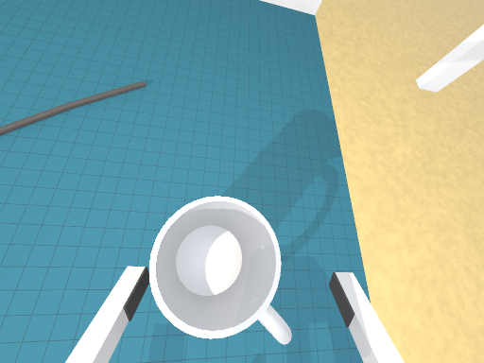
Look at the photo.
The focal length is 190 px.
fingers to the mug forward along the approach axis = 52 millimetres
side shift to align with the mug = 23 millimetres left
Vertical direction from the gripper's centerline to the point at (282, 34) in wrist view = Up
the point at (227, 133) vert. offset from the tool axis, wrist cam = 45 millimetres up
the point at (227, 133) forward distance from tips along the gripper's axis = 174 millimetres
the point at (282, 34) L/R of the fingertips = Right
